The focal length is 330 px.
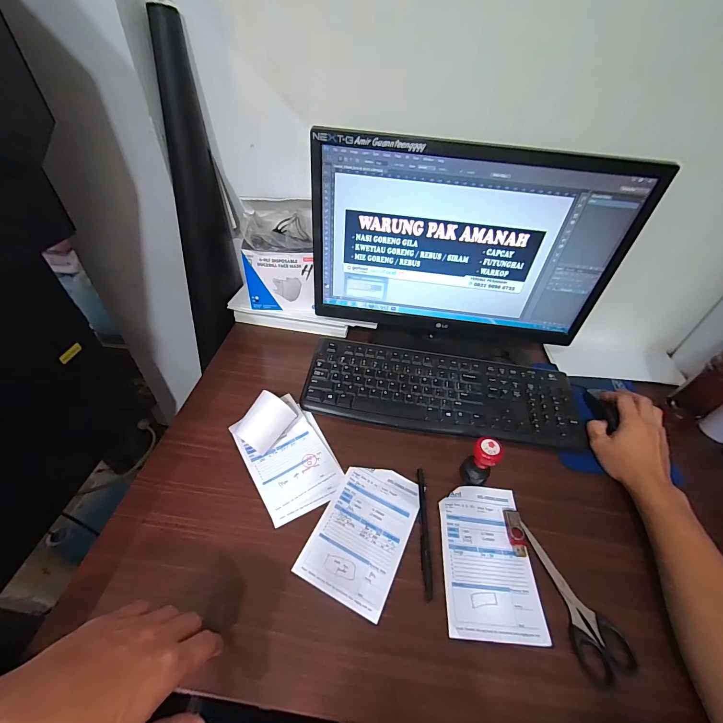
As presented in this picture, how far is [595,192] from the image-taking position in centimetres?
41.6

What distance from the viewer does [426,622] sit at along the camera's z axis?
0.35 metres

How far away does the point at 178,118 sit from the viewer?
18.77 inches

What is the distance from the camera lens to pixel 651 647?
34.5 centimetres

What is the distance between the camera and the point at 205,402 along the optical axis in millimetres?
514

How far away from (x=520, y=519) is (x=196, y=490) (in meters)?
0.42

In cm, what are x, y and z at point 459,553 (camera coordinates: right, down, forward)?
(11.7, 22.9, 39.8)

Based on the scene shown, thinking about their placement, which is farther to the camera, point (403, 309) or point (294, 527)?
point (403, 309)

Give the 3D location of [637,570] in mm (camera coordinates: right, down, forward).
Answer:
(333, 252, 402)

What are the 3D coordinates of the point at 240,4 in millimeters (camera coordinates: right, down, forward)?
(-151, -447, 417)

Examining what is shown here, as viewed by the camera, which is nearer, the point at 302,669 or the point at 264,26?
the point at 302,669

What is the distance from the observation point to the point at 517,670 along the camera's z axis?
0.33 m

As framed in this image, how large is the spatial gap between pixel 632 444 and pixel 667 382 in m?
0.26

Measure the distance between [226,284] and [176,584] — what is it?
482 millimetres

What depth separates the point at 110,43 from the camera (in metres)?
0.41

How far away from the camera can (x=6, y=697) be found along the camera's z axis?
0.578ft

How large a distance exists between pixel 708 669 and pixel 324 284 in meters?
0.62

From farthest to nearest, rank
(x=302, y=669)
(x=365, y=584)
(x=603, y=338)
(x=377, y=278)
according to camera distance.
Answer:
(x=603, y=338)
(x=377, y=278)
(x=365, y=584)
(x=302, y=669)

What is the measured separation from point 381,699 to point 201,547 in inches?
9.45

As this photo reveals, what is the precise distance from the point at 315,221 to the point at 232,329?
0.30 m

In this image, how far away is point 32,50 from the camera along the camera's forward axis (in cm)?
48.0

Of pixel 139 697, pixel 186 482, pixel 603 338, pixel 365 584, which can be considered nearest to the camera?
pixel 139 697

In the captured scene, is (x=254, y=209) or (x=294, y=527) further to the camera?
(x=254, y=209)
